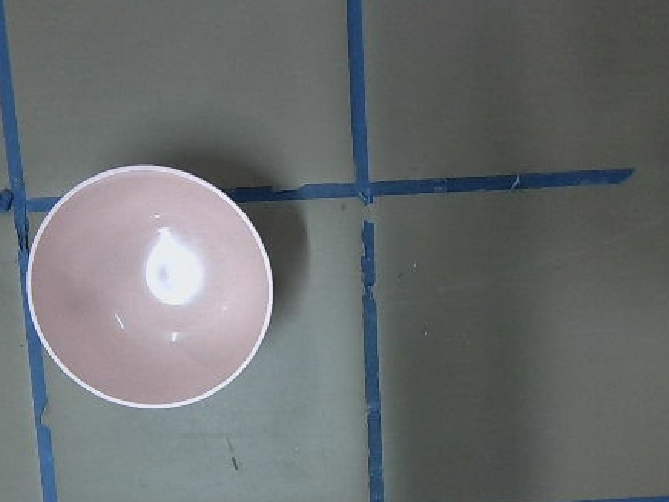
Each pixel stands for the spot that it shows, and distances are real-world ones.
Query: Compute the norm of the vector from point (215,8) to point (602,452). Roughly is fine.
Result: approx. 41 centimeters
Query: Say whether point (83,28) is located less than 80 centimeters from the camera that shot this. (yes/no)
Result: yes
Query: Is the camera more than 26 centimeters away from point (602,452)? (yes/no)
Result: yes
